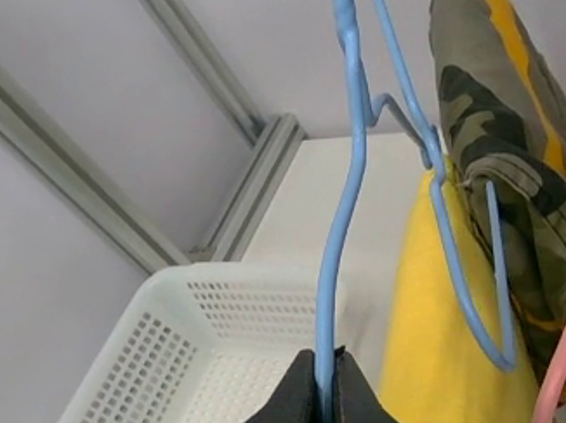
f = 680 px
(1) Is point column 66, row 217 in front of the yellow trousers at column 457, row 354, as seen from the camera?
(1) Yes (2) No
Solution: 2
